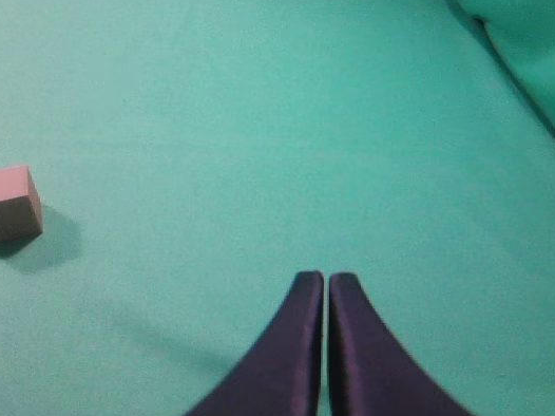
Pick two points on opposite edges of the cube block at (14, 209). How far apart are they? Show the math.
Physical size: about 4.2 cm
Edge pixels: (14, 167), (14, 239)
Size in the image = 239 - 167 = 72 px
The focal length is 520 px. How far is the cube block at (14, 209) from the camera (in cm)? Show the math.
Depth = focal length * physical size / size in the image = 520 * 4.2 / 72 = 30.3 cm
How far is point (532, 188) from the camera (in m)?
0.354
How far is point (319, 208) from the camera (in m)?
0.334
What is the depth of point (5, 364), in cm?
24.6
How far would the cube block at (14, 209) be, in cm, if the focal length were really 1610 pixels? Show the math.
Depth = focal length * physical size / size in the image = 1610 * 4.2 / 72 = 93.9 cm
